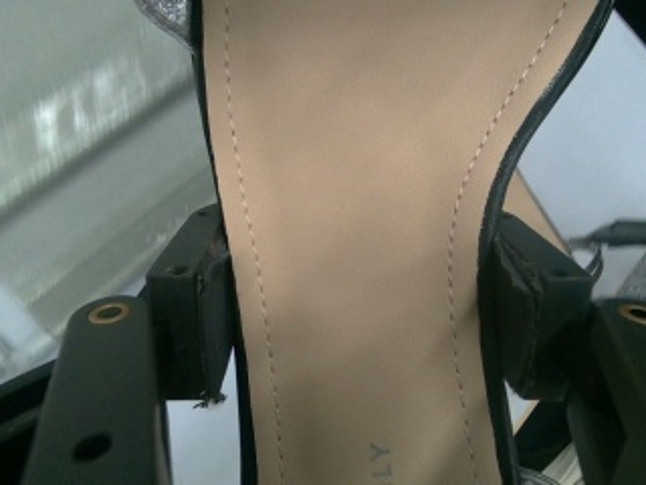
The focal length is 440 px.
Which of the two, the spot at x=142, y=217 or the spot at x=477, y=43, is further from the camera? Format: JSON
Answer:
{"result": "spot at x=142, y=217"}
I'd like to know the distance between the spot at x=319, y=292 and the spot at x=142, y=217. (Unit: inches) No need to be exact. Format: JSON
Answer:
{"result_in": 10}
Work out how far the tan insole at x=350, y=233 is from the camera's viewpoint. (Unit: inches) No need to be exact. Format: JSON
Answer:
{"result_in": 3}
